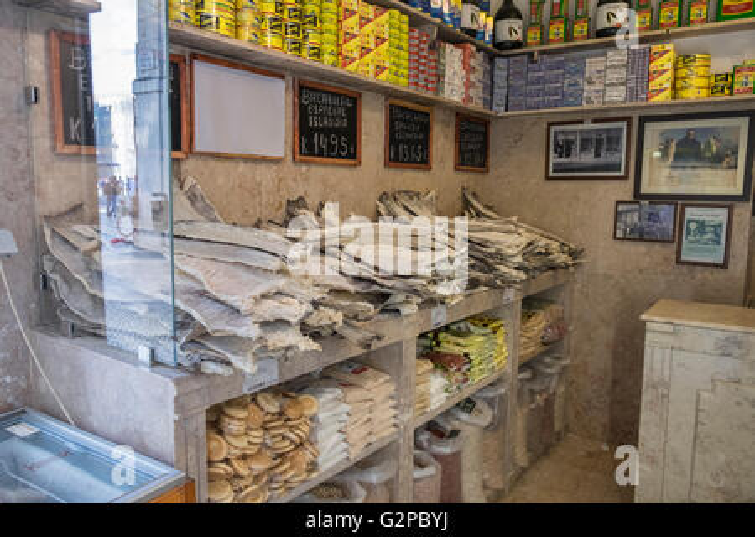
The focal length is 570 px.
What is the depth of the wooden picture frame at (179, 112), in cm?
193.8
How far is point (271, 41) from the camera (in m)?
1.978
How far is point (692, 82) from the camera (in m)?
2.996
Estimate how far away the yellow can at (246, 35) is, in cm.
189.9
